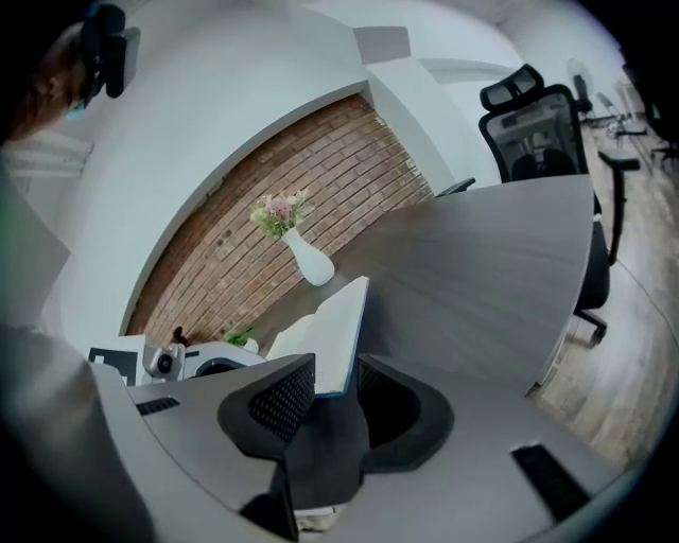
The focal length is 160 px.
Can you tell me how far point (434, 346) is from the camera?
5.11 inches

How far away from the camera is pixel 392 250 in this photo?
0.37 meters

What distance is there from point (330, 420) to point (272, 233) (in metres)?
0.46

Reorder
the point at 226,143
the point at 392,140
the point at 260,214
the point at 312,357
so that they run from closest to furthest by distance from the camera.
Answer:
the point at 312,357
the point at 260,214
the point at 226,143
the point at 392,140

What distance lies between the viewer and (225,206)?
0.67 meters

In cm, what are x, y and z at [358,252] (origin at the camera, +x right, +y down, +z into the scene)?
(6.6, -7.5, 54.1)

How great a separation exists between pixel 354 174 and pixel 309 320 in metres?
0.75

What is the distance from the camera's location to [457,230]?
0.24m

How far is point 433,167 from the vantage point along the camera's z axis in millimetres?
676

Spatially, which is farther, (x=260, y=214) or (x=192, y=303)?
(x=192, y=303)

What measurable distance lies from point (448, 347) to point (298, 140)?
964mm

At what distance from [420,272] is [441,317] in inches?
3.94

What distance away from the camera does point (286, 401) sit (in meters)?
0.07

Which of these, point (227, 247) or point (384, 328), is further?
point (227, 247)

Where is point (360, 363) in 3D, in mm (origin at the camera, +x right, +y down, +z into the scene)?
(13, 55, 92)

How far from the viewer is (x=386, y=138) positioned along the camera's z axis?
2.323 feet

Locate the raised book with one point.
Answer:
[329,333]

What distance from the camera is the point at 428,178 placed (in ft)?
2.50
